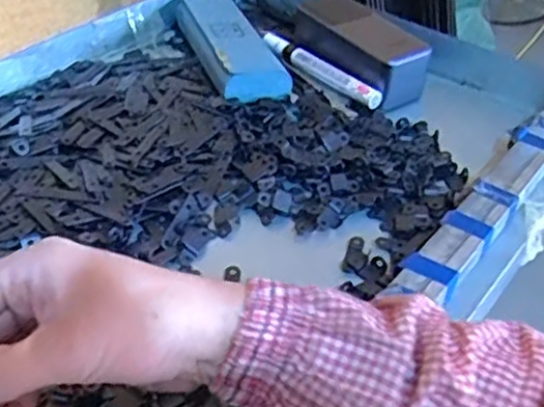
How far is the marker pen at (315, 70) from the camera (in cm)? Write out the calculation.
Edge pixels: (262, 38), (381, 104)
Actual size across the view ≈ 12.1 cm
Size in pixels = √((381 - 262)² + (104 - 38)²) = 136 px
Focal length ≈ 730 px
Distance = focal length · actual size / size in pixels = 730 · 12.1 / 136 = 64.9 cm
